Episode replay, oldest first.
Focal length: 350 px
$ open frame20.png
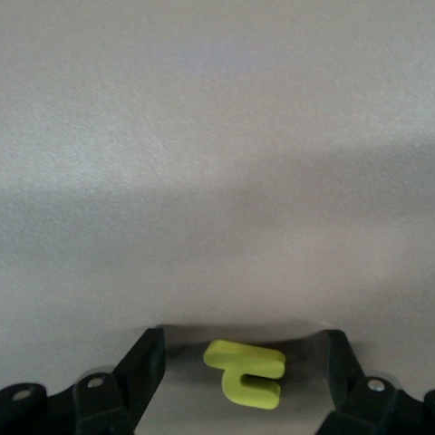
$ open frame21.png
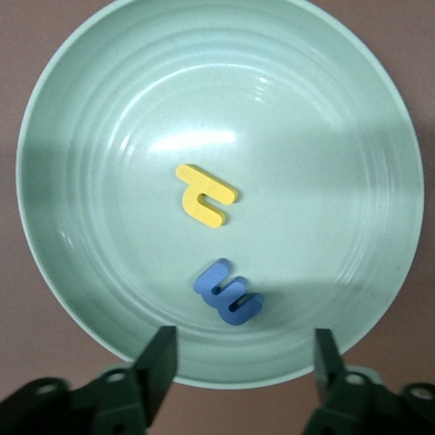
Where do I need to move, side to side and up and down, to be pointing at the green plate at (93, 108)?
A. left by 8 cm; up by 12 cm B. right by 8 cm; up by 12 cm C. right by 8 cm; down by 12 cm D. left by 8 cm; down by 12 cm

A.

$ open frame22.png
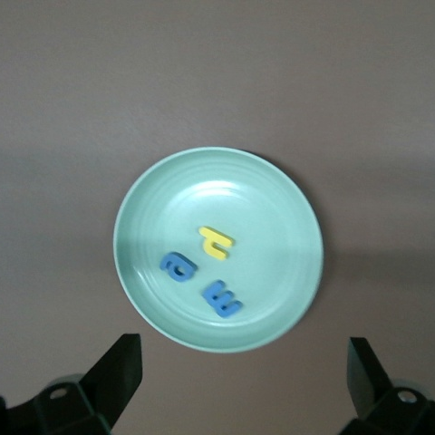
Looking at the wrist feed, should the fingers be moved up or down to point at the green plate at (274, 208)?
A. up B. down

A.

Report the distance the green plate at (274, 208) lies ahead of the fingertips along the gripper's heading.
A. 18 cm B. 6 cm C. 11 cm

A.

